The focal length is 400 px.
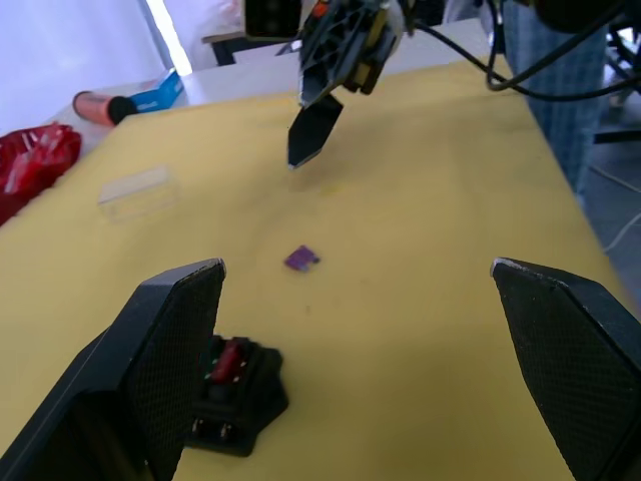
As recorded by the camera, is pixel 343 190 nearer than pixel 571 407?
No

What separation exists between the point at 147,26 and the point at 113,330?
1.389 metres

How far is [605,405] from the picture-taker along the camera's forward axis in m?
0.062

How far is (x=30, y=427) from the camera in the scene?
5.7 cm

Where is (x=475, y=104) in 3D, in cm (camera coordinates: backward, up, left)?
(-38.2, 12.6, -14.5)

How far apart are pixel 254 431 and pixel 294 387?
0.028 m

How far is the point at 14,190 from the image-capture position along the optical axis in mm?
445

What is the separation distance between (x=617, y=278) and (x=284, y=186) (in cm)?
23.9

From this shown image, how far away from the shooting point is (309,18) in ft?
0.897

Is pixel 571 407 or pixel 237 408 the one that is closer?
pixel 571 407

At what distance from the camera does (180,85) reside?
715mm

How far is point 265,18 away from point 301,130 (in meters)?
0.095

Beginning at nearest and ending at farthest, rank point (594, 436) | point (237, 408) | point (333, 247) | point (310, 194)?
point (594, 436) → point (237, 408) → point (333, 247) → point (310, 194)

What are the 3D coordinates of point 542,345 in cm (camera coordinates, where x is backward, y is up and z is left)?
(-7.6, -2.1, -4.2)

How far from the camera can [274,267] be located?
26.9cm

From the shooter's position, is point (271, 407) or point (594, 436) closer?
point (594, 436)

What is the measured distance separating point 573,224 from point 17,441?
266 mm

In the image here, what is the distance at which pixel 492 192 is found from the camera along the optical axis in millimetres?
277

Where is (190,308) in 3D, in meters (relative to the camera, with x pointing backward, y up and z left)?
(-0.081, -0.014, 0.027)

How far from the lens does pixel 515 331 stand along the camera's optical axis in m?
0.089

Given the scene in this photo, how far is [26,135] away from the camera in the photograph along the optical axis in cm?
57.3

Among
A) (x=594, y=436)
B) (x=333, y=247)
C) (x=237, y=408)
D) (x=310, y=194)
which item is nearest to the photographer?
(x=594, y=436)
